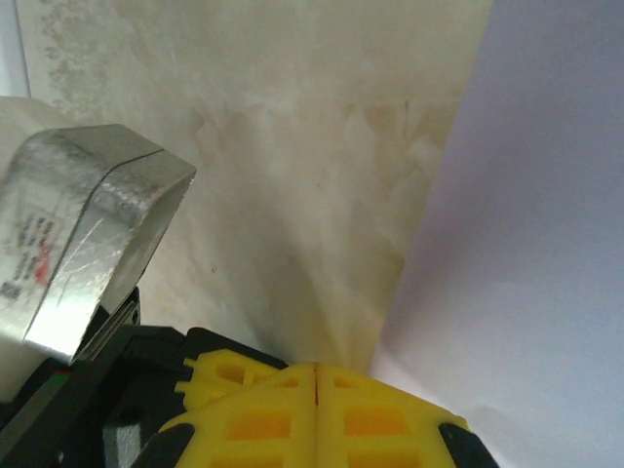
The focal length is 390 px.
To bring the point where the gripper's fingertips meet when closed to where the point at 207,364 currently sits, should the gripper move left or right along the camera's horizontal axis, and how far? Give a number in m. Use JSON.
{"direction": "left", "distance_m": 0.034}

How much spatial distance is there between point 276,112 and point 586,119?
88 millimetres

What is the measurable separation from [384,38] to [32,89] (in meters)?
0.449

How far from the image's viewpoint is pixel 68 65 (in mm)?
289

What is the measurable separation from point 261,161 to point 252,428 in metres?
0.092

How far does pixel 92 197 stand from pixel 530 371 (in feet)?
0.319

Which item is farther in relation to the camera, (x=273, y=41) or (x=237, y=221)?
(x=237, y=221)

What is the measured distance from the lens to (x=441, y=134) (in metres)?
0.088

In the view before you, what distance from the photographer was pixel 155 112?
0.635 ft

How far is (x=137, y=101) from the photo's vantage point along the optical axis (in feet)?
0.680

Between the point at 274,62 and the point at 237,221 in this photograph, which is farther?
the point at 237,221

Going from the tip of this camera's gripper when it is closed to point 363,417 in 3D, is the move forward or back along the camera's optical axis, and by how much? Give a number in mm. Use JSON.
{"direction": "back", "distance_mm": 22}

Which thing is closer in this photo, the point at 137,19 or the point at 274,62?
the point at 274,62

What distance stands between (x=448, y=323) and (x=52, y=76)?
387 mm

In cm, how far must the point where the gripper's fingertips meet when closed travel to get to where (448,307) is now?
3.8

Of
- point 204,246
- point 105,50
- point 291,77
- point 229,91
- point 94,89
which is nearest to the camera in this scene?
point 291,77

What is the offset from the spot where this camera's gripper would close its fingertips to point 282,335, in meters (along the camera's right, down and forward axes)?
(-0.012, 0.003, 0.056)

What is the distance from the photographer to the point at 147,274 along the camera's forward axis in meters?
0.247

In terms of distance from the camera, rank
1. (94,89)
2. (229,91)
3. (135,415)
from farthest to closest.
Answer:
(94,89) > (229,91) > (135,415)

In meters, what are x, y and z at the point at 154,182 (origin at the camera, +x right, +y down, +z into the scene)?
(-0.032, -0.011, 0.078)

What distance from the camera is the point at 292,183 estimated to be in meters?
0.128

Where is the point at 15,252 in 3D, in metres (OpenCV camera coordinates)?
(-0.058, 0.003, 0.074)

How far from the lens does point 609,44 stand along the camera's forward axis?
64 mm

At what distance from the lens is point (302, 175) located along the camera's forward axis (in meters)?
0.124

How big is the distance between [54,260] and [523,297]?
0.097 m

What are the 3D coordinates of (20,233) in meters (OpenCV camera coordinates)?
(-0.056, -0.001, 0.073)

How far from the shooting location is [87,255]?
0.075 m
